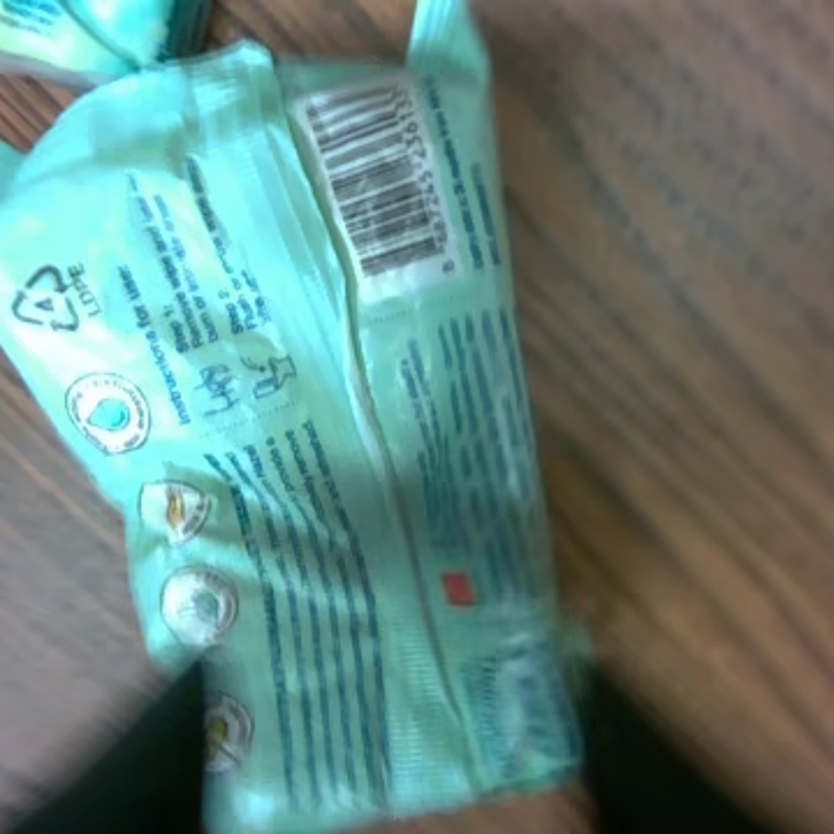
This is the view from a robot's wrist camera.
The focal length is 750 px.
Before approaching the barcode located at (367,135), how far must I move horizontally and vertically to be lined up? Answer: left: 0.5 cm, up: 6.5 cm
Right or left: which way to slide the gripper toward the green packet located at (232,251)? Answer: left
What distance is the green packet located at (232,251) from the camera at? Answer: 8.4 cm
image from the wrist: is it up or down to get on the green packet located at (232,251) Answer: up
